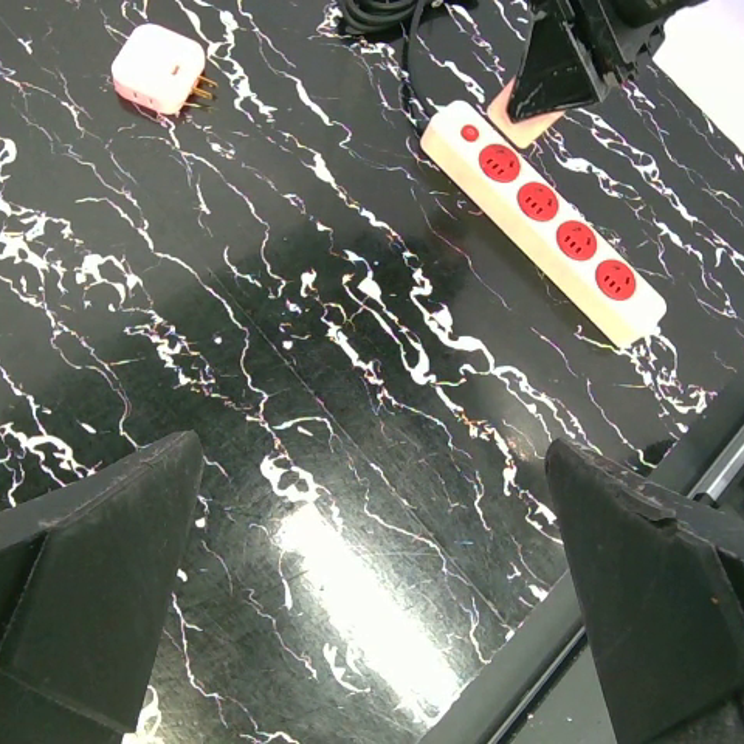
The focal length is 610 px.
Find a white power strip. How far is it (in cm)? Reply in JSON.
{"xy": [461, 140], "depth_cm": 49.5}
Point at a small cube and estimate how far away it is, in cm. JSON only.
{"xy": [157, 68], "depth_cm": 46.0}
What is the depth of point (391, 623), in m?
0.396
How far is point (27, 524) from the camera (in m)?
0.087
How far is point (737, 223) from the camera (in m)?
0.582
